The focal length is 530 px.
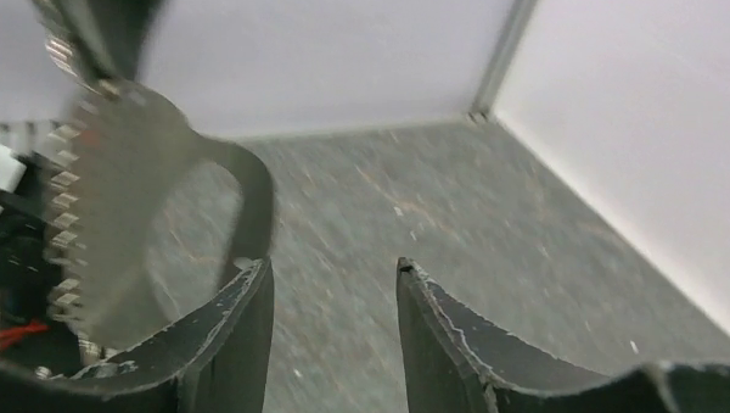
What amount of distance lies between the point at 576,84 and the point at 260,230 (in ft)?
2.544

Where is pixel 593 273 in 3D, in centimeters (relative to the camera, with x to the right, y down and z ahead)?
(30.1, 8.9, 70.8)

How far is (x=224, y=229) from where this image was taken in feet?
2.011

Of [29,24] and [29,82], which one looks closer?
[29,24]

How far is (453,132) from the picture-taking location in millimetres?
910

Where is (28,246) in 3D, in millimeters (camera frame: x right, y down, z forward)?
(-255, 31, 385)

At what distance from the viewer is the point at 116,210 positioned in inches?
7.68

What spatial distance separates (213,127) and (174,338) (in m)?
0.759

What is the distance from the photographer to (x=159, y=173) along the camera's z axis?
0.639ft

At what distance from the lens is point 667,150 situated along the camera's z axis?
0.748 metres

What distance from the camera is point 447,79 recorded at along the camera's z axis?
96.7cm

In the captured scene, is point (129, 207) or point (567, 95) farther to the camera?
point (567, 95)

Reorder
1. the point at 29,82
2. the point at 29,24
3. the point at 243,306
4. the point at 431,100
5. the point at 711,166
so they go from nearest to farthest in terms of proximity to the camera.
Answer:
the point at 243,306, the point at 29,24, the point at 29,82, the point at 711,166, the point at 431,100

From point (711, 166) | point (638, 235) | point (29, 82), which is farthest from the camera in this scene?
point (638, 235)

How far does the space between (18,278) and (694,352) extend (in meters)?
0.727

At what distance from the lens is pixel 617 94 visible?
80.1 centimetres

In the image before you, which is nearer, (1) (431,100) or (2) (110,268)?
(2) (110,268)

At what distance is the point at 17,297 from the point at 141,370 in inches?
17.47

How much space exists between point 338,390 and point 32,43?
0.540 m

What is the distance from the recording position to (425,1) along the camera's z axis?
831 millimetres

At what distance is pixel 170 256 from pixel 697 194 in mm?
678

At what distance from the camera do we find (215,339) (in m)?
0.089

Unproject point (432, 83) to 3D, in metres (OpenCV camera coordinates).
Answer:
(0.120, -0.221, 0.957)
